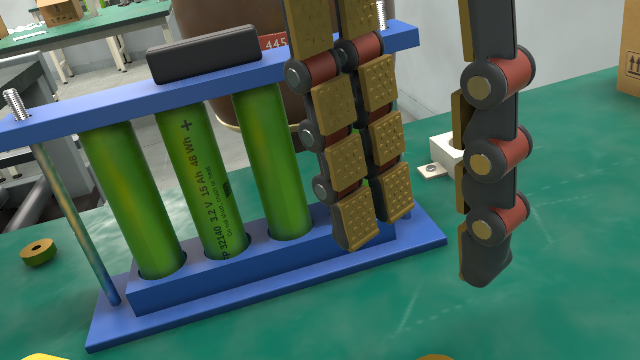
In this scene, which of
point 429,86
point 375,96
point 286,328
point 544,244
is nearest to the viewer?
point 375,96

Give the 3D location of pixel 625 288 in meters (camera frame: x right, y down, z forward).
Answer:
(0.188, 0.067, 0.301)

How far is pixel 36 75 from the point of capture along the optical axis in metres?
1.050

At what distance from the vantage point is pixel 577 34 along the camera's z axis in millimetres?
1288

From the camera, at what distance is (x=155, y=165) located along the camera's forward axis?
2.774m

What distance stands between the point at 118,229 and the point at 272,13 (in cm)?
36.8

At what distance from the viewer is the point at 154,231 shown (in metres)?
0.339

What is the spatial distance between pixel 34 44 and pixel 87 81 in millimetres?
2707

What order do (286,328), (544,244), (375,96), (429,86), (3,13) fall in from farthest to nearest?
1. (3,13)
2. (429,86)
3. (544,244)
4. (286,328)
5. (375,96)

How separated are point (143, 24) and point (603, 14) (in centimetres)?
241.9

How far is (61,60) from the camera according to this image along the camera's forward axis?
18.347ft

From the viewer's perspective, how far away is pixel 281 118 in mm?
328

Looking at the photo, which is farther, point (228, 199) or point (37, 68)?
point (37, 68)

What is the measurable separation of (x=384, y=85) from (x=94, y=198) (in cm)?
114.3

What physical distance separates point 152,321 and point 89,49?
6.051 meters

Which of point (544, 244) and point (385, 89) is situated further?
point (544, 244)

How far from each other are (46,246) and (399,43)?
37.3 centimetres

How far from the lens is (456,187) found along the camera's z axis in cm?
17.2

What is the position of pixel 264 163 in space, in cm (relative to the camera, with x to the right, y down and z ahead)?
(-3.8, -1.1, 33.5)

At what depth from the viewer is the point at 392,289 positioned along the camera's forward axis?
33.9cm

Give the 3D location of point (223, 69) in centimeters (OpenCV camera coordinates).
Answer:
(-6.2, -7.0, 31.2)

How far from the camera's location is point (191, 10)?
2.377ft

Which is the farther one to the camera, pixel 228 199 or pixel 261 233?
pixel 261 233
